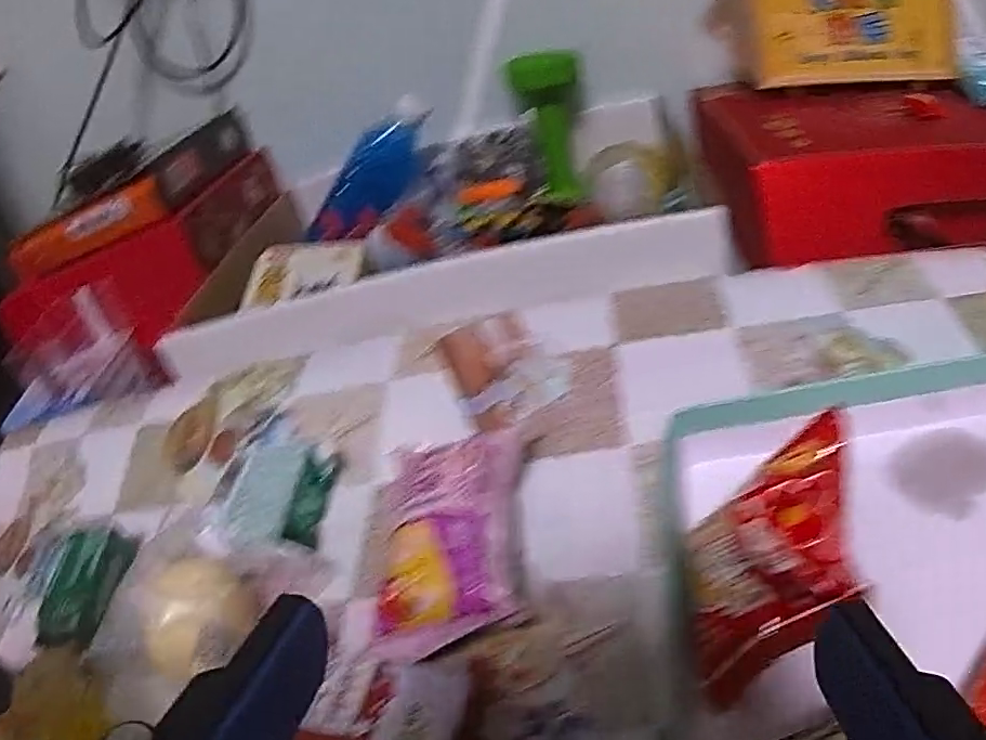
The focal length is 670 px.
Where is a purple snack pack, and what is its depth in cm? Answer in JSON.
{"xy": [447, 586], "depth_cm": 21.9}
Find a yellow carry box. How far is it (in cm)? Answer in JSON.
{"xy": [820, 9], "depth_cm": 46.0}
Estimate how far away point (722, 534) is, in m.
0.18
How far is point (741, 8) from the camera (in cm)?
48.9
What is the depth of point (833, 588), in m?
0.16
